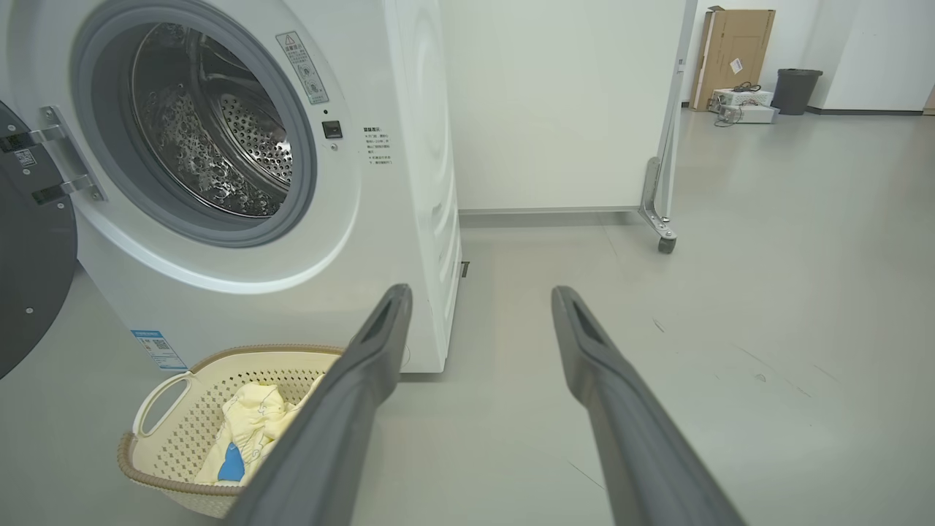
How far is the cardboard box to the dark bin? 0.49 m
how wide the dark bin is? 0.23 m
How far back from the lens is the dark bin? 2.29 m
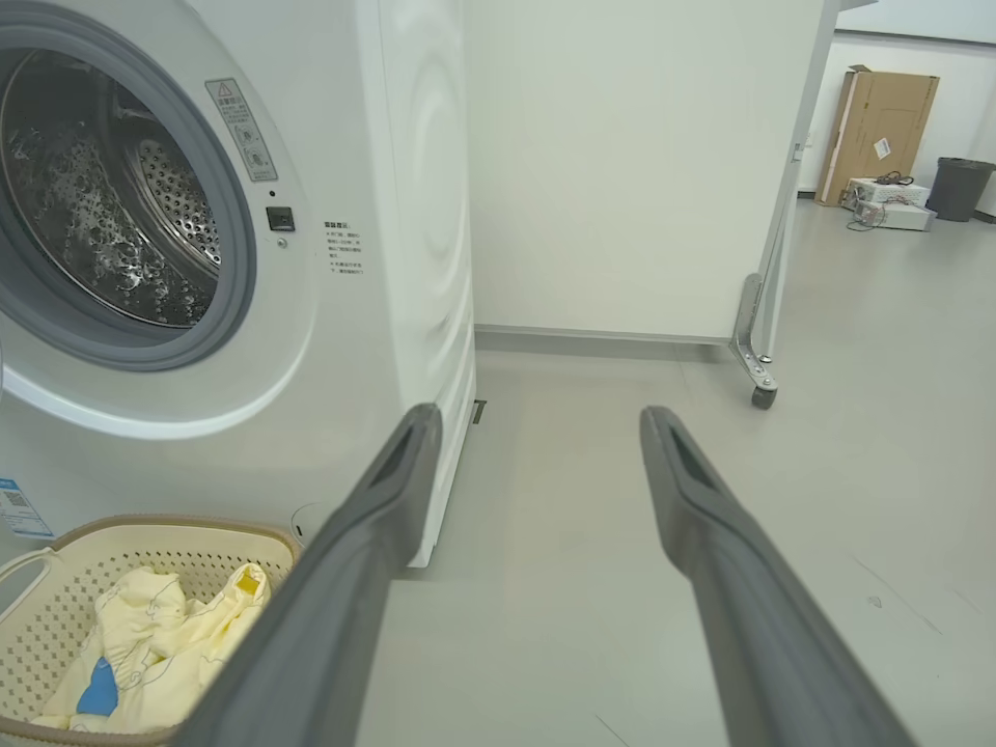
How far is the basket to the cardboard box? 3.50 m
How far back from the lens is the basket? 0.48 m
